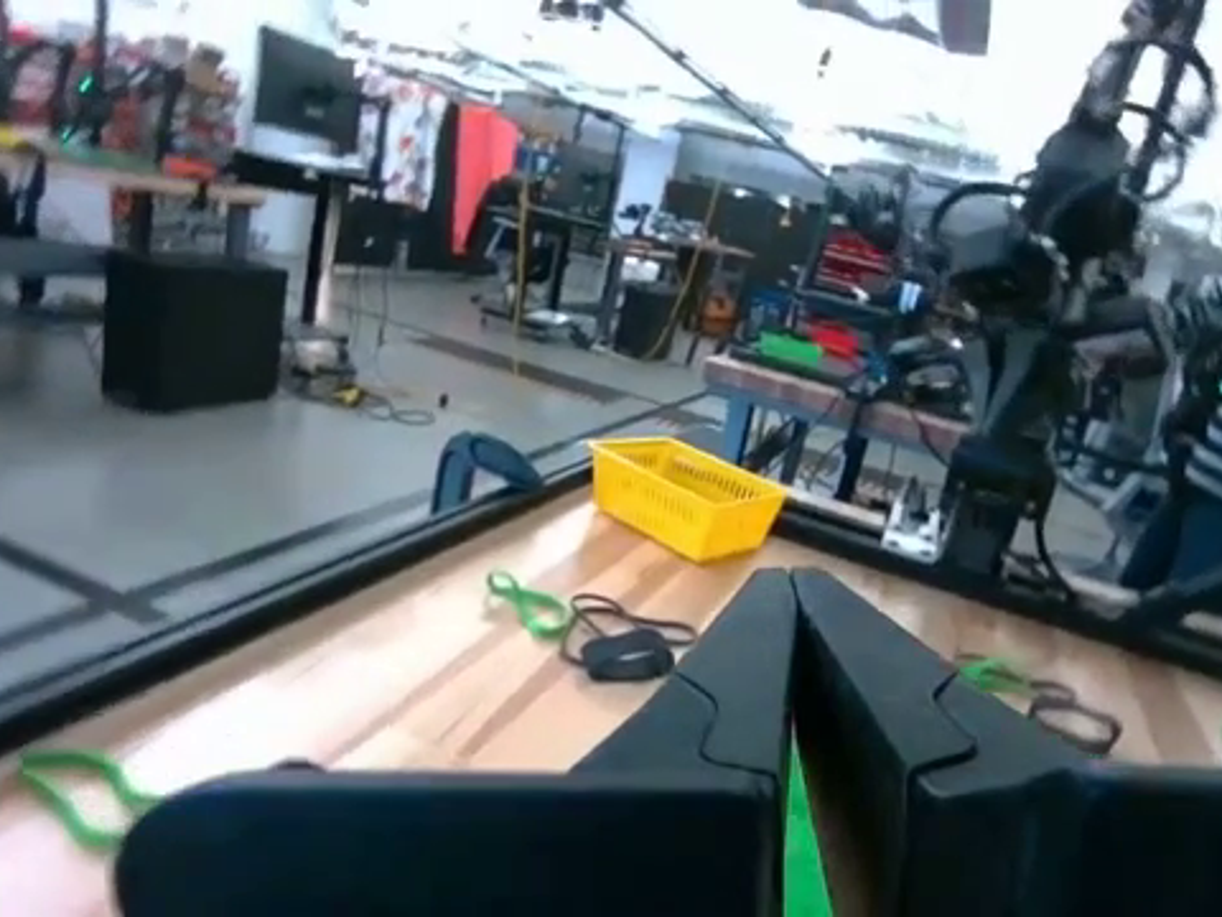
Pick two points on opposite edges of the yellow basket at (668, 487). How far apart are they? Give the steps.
Actual size ≈ 16.1 cm
Edges: (595, 462), (766, 535)
Size in the image = √((766 - 595)² + (535 - 462)²) = 186 px
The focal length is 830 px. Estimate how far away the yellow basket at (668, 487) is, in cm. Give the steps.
Depth = focal length · actual size / size in the image = 830 · 16.1 / 186 = 71.8 cm
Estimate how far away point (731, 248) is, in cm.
532.3
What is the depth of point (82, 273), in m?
3.117
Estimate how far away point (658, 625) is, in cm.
55.1
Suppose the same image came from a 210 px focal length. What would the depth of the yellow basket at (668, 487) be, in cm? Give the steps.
Depth = focal length · actual size / size in the image = 210 · 16.1 / 186 = 18.2 cm
